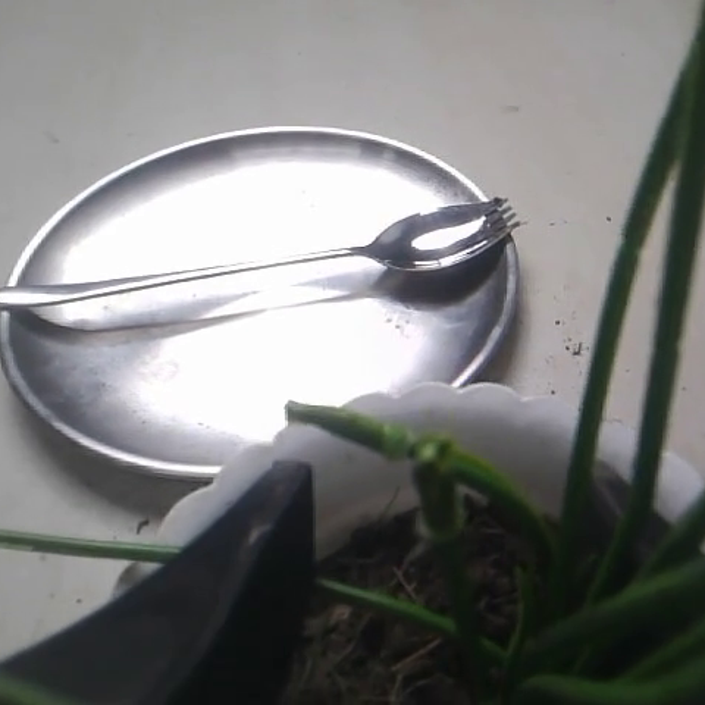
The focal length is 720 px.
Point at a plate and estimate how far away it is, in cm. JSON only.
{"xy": [109, 397], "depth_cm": 27.3}
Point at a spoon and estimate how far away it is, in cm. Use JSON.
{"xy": [273, 265], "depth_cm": 32.7}
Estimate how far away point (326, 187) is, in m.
0.381
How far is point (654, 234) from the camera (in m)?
0.364
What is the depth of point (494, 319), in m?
0.303
